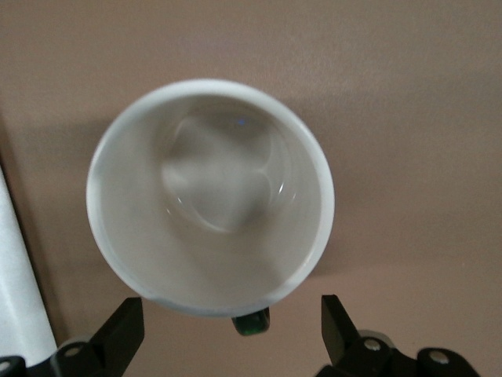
**Report fingertip-to-cup at (212, 194) range. (Unit: cm)**
7.1

